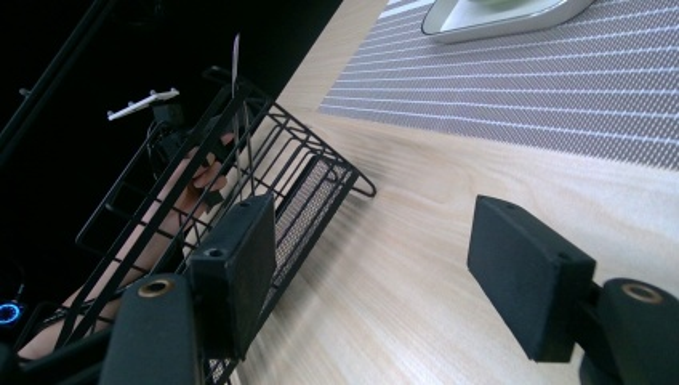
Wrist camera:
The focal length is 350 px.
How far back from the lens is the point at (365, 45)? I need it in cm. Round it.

44 centimetres

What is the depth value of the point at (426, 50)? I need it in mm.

330 millimetres

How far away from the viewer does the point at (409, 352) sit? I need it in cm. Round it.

19 centimetres

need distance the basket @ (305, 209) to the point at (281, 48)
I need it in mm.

993 millimetres

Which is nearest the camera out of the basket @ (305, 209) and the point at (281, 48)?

The basket @ (305, 209)

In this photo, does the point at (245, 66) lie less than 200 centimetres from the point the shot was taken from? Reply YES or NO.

YES

